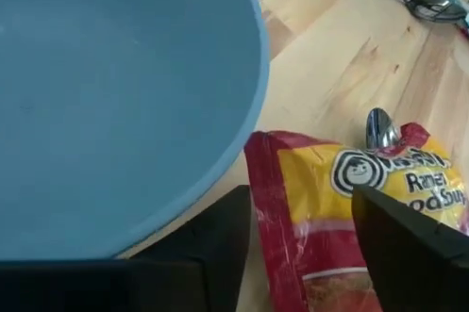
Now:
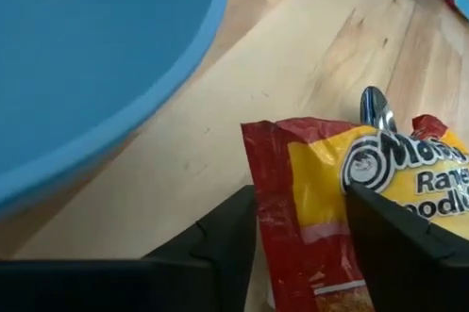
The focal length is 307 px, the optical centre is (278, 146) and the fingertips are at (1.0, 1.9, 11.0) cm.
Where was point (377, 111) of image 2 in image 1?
[382, 129]
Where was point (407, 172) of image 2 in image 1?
[396, 173]
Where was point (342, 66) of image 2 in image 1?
[354, 89]
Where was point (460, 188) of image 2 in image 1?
[436, 189]
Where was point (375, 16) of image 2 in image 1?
[388, 44]
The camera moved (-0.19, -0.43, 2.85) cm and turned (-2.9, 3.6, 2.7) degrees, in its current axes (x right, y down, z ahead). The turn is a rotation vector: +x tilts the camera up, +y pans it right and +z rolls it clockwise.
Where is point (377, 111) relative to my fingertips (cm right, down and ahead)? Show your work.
Match in image 1: (382, 129)
Lens distortion: small
Corrected for the turn = (382, 129) rotated by (2.9, -3.6, -2.7) degrees = (360, 109)
Shift in x = 360 - 377 = -17 px
Pixels from centre = 360 - 278 = 82 px
Depth = (focal length × move right - pixels from centre × move ahead) / shift = (307 × (-0.19) - 82 × 2.85) / (-17) = (-58.33 - 233.7) / (-17) = -292.03 / (-17) = 17.2 cm
Right of the camera = (x - centre x) × depth / focal length = (377 - 278) × 17.2 / 307 = 5.5 cm
Down from the camera = (y - centre y) × depth / focal length = (111 - 146) × 17.2 / 307 = -2.0 cm
From the fingertips = (right, down, depth) - fingertips = (5.5, -2.0, 17.2) - (1.0, 1.9, 11.0) = (4.5, -3.9, 6.2) cm
Between the fingers? no
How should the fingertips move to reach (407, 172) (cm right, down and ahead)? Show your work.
Match in image 1: (396, 173)
Lens distortion: small
Corrected for the turn = (396, 173) rotated by (2.9, -3.6, -2.7) degrees = (375, 152)
Shift in x = 375 - 407 = -32 px
Pixels from centre = 375 - 278 = 97 px
Depth = (focal length × move right - pixels from centre × move ahead) / shift = (307 × (-0.19) - 97 × 2.85) / (-32) = (-58.33 - 276.45) / (-32) = -334.78 / (-32) = 10.5 cm
Right of the camera = (x - centre x) × depth / focal length = (407 - 278) × 10.5 / 307 = 4.4 cm
Down from the camera = (y - centre y) × depth / focal length = (172 - 146) × 10.5 / 307 = 0.9 cm
From the fingertips = (right, down, depth) - fingertips = (4.4, 0.9, 10.5) - (1.0, 1.9, 11.0) = (3.4, -1.0, -0.5) cm
Between the fingers? maybe
